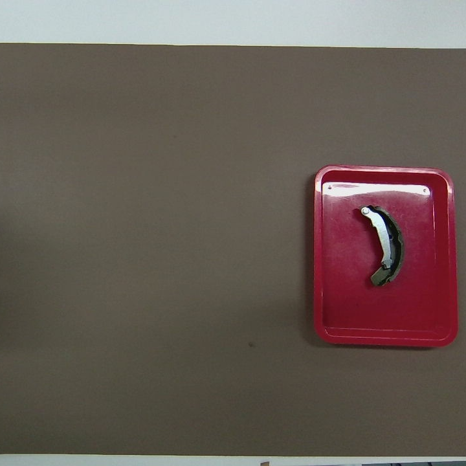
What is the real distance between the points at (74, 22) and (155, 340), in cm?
66.3
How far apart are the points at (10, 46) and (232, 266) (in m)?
0.626
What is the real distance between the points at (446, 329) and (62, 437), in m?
0.732
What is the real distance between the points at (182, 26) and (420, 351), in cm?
78.8
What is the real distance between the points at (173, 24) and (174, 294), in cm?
55.1
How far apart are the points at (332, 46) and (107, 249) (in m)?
0.612
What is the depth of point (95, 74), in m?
0.891
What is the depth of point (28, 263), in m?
0.850
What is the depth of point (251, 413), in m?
0.818
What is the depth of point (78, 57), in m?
0.888
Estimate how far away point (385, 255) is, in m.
0.835
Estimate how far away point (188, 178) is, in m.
0.872
